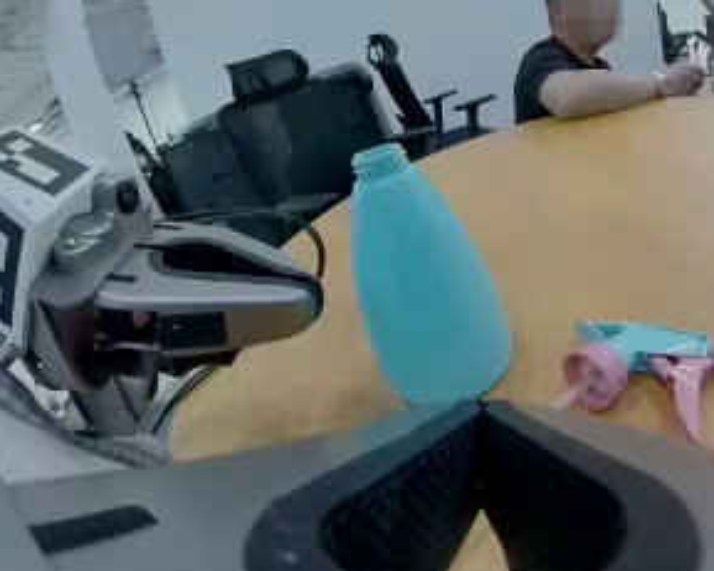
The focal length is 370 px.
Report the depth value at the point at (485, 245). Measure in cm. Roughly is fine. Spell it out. Thirty-four centimetres
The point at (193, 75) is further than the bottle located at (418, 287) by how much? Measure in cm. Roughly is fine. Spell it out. Two hundred forty-eight centimetres
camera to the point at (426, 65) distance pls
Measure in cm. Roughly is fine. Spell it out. Two hundred thirty-seven centimetres
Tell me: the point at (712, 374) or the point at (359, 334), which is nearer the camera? The point at (712, 374)
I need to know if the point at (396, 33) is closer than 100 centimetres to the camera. No
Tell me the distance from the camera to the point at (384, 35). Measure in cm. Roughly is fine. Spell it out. One hundred seventy-three centimetres
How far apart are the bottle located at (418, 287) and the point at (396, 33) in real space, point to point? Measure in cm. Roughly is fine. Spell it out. Two hundred seventy-four centimetres
